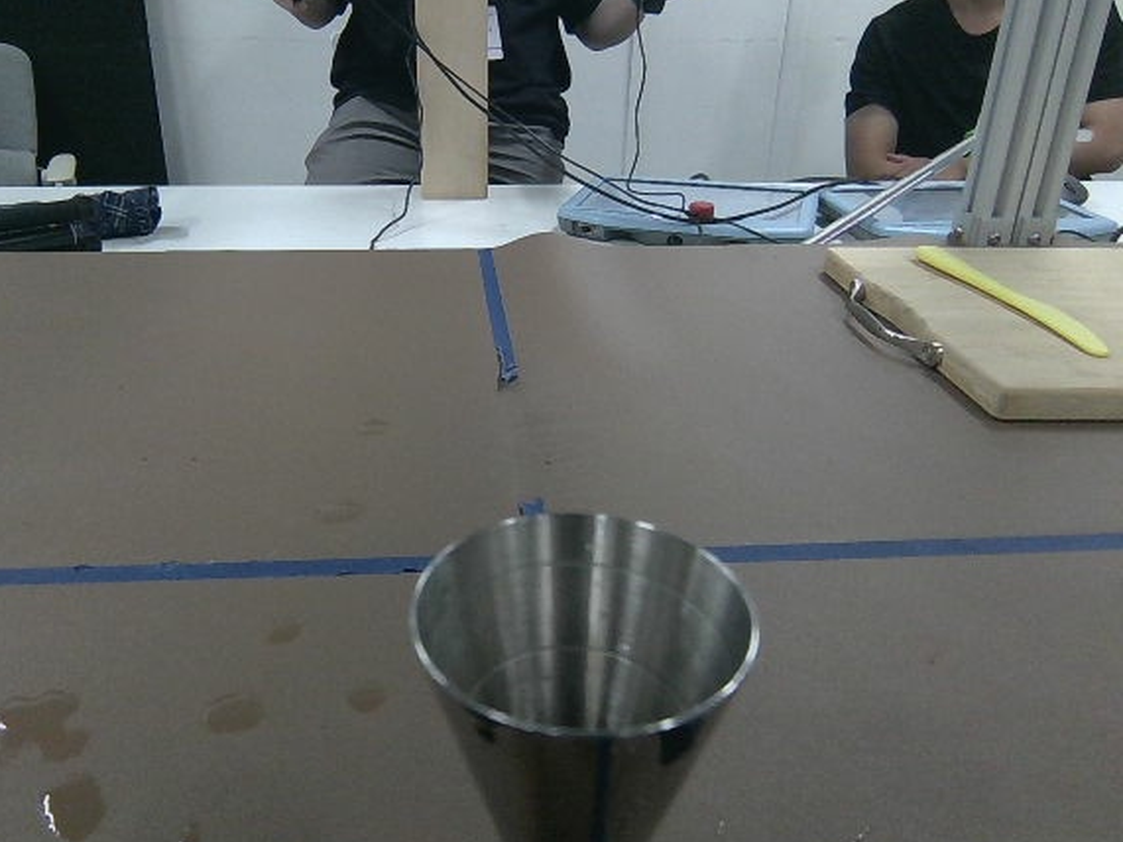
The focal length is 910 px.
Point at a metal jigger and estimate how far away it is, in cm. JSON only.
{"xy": [587, 640], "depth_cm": 15.3}
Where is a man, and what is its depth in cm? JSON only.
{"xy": [923, 58], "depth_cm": 171.7}
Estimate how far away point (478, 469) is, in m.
0.397
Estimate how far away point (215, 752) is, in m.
0.253
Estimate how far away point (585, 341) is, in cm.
53.0
